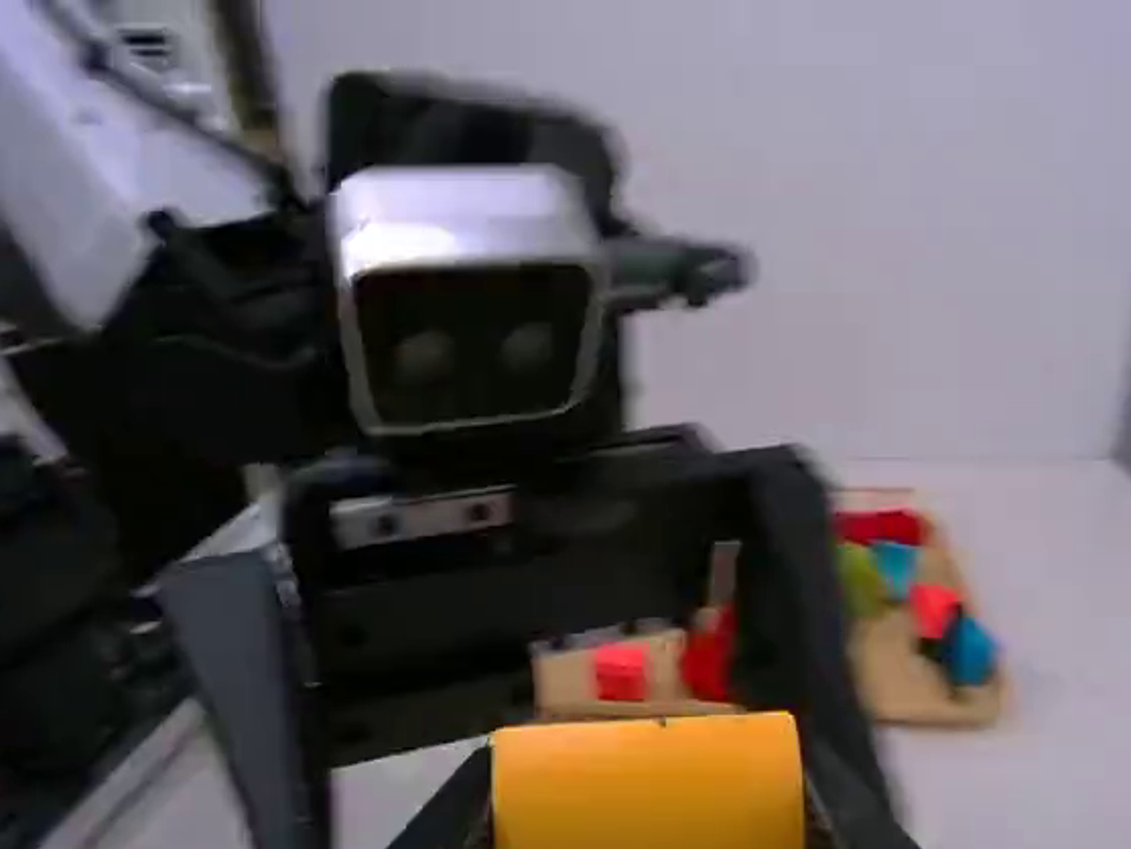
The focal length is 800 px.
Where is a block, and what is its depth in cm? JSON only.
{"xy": [620, 661], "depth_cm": 48.3}
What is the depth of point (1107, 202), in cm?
67.2
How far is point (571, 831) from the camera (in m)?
0.080
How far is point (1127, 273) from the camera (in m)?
0.693
